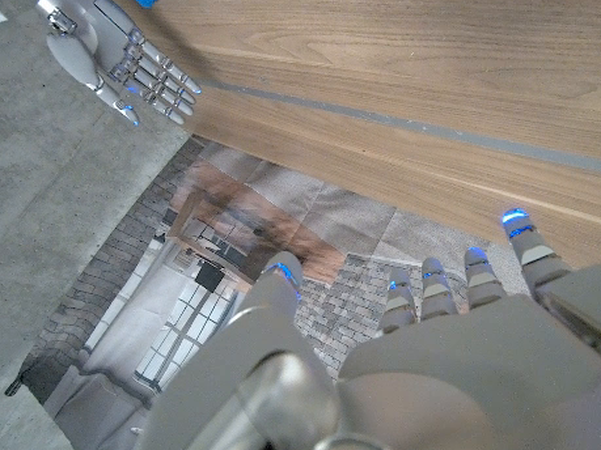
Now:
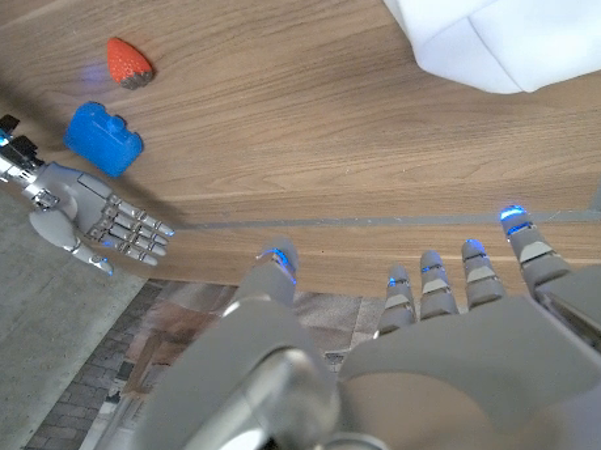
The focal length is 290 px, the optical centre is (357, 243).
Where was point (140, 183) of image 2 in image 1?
[172, 22]
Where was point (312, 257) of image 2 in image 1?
[351, 153]
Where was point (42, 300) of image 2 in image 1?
[96, 132]
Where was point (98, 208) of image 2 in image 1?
[120, 45]
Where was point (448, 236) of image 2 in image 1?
[515, 169]
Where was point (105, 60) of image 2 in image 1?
out of view
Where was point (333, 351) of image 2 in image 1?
[357, 253]
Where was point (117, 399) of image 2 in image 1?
[162, 240]
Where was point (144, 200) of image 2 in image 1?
[175, 44]
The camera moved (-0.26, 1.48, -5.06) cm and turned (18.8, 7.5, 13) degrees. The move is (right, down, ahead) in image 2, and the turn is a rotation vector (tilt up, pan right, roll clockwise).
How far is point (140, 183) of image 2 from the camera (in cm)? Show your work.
Same point in image 1: (172, 22)
Lens distortion: small, but non-square pixels can throw off triangulation
Estimated depth: about 56.4 cm
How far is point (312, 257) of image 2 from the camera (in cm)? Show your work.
Same point in image 1: (351, 153)
Lens distortion: small, but non-square pixels can throw off triangulation
Estimated depth: about 63.4 cm
